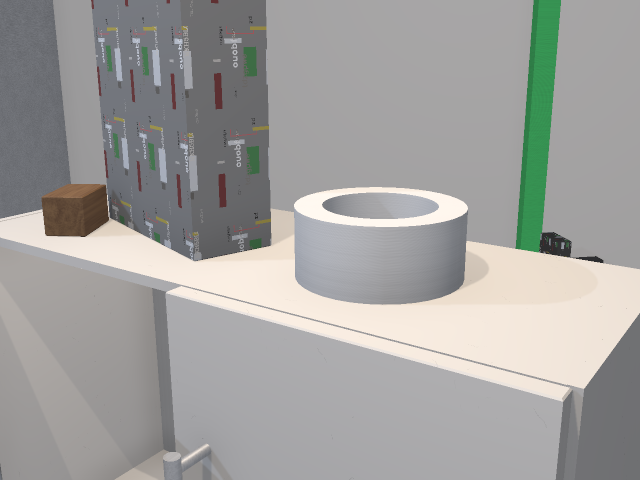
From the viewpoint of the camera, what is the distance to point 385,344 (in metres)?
0.38

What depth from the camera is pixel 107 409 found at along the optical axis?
0.77 m

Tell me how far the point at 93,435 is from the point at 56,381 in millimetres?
84

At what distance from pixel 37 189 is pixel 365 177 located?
1750mm

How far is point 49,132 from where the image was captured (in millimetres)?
3970

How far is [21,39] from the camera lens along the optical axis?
3699mm

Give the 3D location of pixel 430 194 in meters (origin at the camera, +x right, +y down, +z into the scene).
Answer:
(0.077, -0.032, 0.507)

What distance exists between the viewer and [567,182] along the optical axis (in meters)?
3.46

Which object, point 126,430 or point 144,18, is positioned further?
point 126,430

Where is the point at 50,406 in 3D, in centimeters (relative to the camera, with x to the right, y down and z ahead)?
(-26.0, 16.1, 70.5)

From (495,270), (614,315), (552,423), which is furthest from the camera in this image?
(495,270)

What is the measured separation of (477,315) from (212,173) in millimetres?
210

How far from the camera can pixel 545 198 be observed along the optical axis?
3510mm

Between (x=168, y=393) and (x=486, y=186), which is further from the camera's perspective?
(x=486, y=186)

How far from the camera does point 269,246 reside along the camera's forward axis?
55.6 cm

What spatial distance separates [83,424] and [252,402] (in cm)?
37.5

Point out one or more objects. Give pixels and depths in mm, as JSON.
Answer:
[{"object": "block", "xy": [75, 210], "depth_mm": 578}]

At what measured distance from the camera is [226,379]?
0.45 meters
